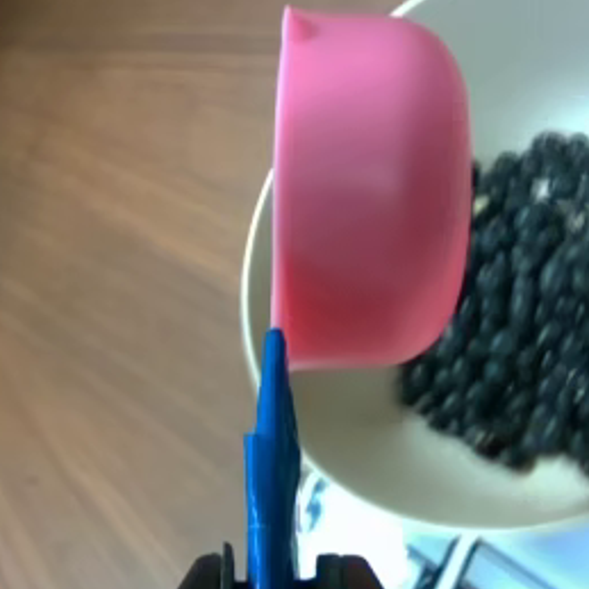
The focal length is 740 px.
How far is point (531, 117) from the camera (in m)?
0.250
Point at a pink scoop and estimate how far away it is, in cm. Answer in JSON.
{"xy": [371, 126], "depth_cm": 12.4}
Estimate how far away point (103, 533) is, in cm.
42.1
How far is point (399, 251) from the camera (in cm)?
12.8
